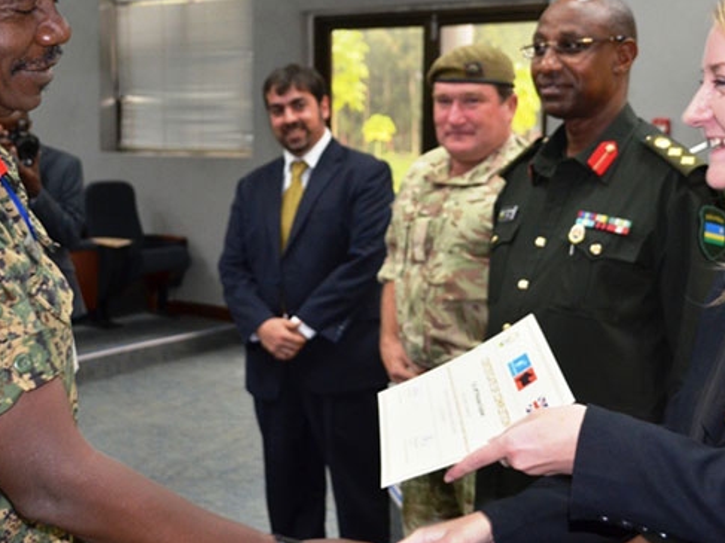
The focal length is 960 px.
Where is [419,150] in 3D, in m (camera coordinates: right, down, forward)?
(0.36, -0.78, 6.15)

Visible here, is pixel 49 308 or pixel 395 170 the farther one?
pixel 395 170

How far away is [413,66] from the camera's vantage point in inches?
241

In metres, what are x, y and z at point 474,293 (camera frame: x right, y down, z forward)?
(0.30, 0.06, 2.56)

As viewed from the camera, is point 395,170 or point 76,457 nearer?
point 76,457

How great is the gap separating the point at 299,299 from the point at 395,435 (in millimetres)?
1651

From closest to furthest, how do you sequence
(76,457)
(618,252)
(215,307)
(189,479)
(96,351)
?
(76,457) < (618,252) < (189,479) < (96,351) < (215,307)

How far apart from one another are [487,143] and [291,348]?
865 millimetres

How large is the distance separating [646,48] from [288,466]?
10.8 ft

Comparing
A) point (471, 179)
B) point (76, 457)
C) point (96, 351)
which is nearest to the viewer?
point (76, 457)

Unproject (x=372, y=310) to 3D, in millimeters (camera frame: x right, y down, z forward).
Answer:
(34, 125, 3121)

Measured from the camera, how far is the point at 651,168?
6.42 feet

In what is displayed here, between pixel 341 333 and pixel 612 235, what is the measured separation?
4.07ft

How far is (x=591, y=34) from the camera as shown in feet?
6.99

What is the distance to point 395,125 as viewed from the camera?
6291mm

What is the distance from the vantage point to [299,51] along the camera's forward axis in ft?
21.3

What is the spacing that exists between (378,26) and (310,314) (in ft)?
12.2

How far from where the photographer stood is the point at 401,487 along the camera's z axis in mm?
3054

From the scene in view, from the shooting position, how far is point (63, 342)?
1.12 m

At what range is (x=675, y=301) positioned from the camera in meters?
1.89

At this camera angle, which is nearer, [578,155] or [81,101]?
[578,155]

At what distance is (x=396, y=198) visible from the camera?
301cm

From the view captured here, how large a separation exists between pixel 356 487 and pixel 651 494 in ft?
6.65
